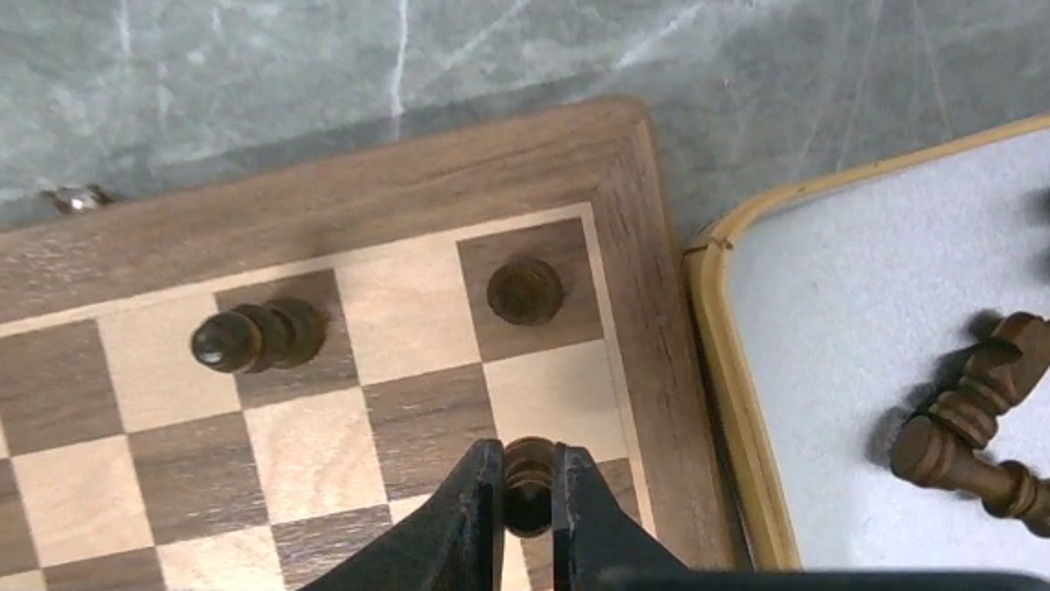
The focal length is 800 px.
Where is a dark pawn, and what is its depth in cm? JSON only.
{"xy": [253, 337], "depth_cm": 16.3}
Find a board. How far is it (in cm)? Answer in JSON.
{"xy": [13, 451], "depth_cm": 20.1}
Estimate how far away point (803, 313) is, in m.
0.219
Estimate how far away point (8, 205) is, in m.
0.219
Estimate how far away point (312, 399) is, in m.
0.199
